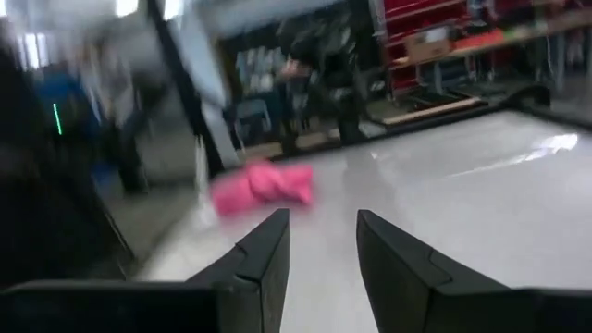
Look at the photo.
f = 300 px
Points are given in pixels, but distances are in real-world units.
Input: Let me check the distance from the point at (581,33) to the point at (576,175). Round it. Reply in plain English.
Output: The point at (576,175) lies at a distance from the point at (581,33) of about 3.77 m.
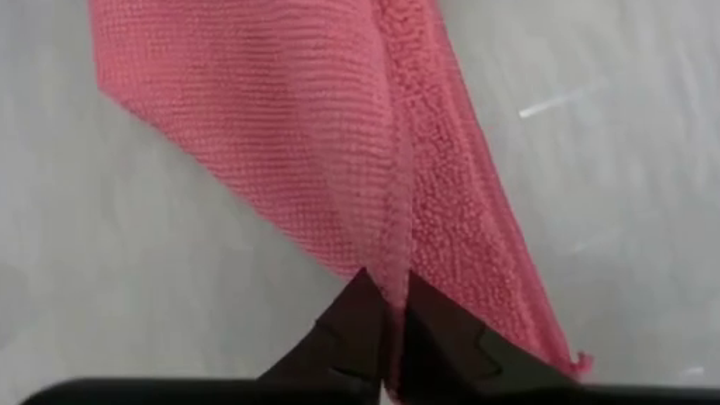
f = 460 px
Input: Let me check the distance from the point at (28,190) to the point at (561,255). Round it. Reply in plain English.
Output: The point at (561,255) lies at a distance from the point at (28,190) of about 0.16 m.
